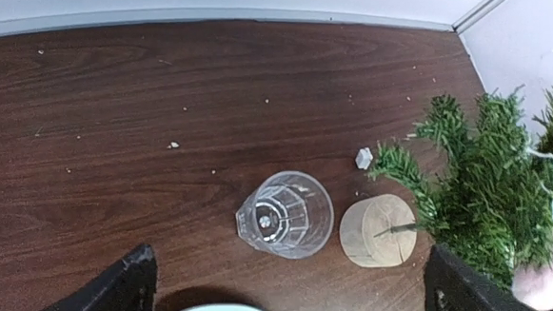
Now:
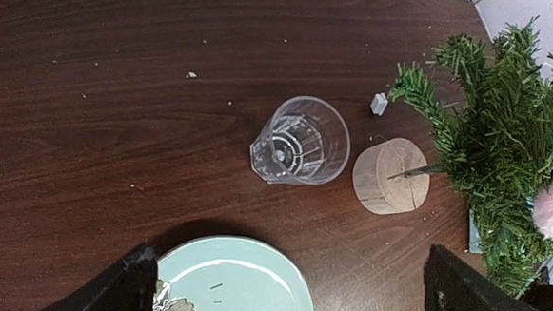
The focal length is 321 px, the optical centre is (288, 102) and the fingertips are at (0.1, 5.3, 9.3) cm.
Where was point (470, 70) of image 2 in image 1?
[452, 142]
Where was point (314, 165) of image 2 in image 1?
[300, 230]
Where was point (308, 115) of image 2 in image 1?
[292, 185]
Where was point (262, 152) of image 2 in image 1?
[247, 219]
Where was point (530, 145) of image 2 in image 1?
[511, 221]
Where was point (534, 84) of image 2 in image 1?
[516, 168]
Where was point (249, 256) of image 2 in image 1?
out of view
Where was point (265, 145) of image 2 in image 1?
[250, 212]
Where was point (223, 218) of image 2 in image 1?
[213, 285]
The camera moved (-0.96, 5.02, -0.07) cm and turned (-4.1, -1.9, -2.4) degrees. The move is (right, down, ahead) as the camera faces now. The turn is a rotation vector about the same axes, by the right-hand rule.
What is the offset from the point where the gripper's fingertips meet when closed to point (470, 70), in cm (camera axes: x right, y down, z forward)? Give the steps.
In image 1: (452, 142)
Lens distortion: too large to triangulate
Depth: about 23.1 cm
Right of the camera: about 14.8 cm
Down from the camera: about -2.5 cm
Offset = (right, down, depth) - fingertips = (14.8, -2.5, 23.1) - (0.1, 5.3, 9.3) = (14.7, -7.8, 13.8) cm
Is that point where the fingertips would close? no
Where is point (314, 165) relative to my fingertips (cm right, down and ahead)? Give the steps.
In image 1: (300, 230)
Lens distortion: too large to triangulate
Depth: about 34.6 cm
Right of the camera = (x - centre x) * depth / focal length = (314 - 288) * 34.6 / 321 = 2.8 cm
Down from the camera = (y - centre y) * depth / focal length = (165 - 102) * 34.6 / 321 = 6.8 cm
Offset = (right, down, depth) - fingertips = (2.8, 6.8, 34.6) - (0.1, 5.3, 9.3) = (2.7, 1.5, 25.3) cm
Is that point where the fingertips would close? no
